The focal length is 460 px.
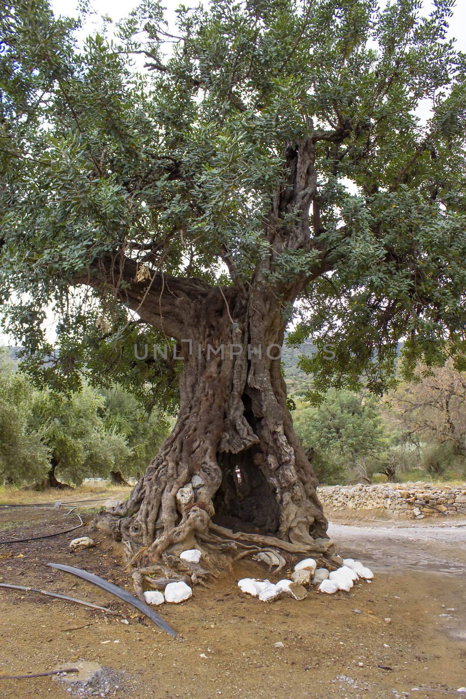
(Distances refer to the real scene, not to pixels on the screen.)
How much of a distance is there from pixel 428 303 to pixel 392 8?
4.50 meters

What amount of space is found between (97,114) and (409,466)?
26.4 meters

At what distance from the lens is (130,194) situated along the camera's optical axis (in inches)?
235

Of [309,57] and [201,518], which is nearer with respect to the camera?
[201,518]

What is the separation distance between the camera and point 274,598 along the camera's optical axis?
15.4 ft

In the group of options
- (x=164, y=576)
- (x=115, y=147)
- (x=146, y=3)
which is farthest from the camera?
(x=146, y=3)

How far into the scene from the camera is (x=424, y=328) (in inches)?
238

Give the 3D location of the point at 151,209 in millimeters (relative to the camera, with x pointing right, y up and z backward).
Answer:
(-1006, 1739, -5684)

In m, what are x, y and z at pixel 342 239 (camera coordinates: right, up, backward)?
(1.57, 1.58, -6.58)

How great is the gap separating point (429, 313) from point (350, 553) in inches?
160

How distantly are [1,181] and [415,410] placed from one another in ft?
62.4

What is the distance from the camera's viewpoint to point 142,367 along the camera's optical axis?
9.10m

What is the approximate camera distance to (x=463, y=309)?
7020mm

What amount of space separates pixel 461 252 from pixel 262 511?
4.38 m

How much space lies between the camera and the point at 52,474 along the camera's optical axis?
64.6 feet

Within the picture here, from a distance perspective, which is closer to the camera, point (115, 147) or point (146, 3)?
point (115, 147)

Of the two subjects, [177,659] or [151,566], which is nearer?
[177,659]

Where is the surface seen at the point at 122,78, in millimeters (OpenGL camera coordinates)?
(-1313, 3207, -5430)

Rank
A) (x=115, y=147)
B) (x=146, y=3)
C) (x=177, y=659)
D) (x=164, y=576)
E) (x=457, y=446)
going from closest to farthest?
(x=177, y=659) → (x=164, y=576) → (x=115, y=147) → (x=146, y=3) → (x=457, y=446)

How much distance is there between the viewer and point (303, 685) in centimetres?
311

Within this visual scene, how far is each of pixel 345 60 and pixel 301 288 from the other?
3.79 meters

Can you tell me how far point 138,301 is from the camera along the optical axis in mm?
6789

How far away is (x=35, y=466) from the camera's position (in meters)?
15.4
